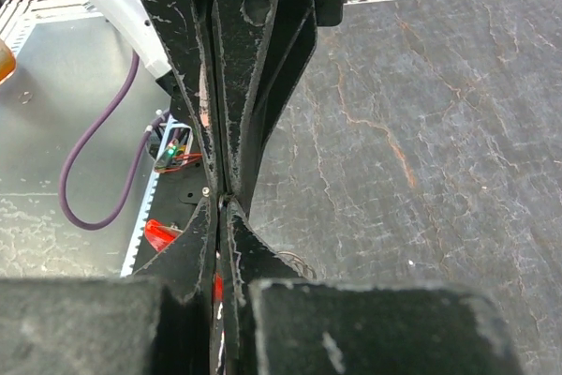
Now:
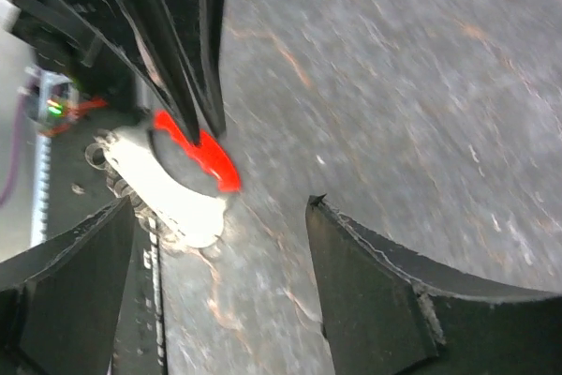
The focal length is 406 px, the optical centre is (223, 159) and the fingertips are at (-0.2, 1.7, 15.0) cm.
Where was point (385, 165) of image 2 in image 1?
[480, 284]
